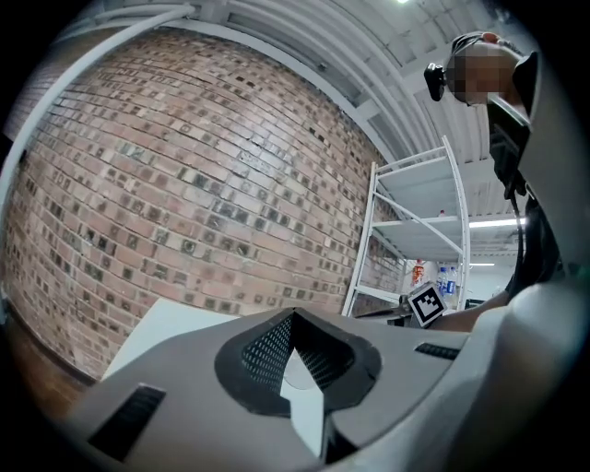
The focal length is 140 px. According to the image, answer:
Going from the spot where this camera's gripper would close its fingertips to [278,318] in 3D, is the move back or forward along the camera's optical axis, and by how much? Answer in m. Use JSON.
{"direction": "back", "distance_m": 0.026}

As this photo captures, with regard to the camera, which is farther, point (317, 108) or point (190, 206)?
point (317, 108)

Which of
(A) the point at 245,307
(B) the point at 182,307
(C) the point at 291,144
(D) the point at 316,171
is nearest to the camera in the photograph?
(B) the point at 182,307

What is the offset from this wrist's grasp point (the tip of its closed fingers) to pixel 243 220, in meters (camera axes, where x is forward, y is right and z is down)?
(0.428, -0.213, -0.106)

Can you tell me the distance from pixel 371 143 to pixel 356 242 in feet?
3.361

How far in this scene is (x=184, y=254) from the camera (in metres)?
0.421

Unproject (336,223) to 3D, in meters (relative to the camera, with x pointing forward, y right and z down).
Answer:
(0.798, 0.242, -0.061)

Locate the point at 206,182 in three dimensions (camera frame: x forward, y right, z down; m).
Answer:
(0.467, -0.339, -0.200)

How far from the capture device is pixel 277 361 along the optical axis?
7.3 centimetres

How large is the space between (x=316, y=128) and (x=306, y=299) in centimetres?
102.0

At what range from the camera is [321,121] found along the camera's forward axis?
0.789 meters

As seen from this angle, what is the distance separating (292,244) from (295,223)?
0.102 meters

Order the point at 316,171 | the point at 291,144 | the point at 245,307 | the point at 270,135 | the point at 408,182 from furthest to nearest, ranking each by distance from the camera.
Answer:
the point at 408,182, the point at 316,171, the point at 291,144, the point at 270,135, the point at 245,307

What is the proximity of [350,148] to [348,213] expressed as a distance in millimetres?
533

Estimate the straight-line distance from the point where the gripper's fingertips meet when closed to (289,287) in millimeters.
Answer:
559

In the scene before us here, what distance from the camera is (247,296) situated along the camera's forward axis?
0.530m

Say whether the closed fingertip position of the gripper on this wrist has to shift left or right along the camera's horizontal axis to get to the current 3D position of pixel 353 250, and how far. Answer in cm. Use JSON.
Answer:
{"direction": "right", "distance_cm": 37.8}

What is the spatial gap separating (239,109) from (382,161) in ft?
4.442

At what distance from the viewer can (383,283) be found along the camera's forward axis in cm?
111.4

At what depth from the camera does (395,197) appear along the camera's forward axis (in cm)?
106.6

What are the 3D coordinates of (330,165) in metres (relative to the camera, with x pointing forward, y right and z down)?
(0.799, 0.221, -0.426)

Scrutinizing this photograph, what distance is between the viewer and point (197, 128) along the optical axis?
43.5cm

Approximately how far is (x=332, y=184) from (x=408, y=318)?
0.756m

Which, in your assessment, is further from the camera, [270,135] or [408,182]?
[408,182]

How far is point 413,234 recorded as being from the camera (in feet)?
2.505

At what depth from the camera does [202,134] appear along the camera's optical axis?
0.447 m

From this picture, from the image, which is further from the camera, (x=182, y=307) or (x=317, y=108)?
(x=317, y=108)
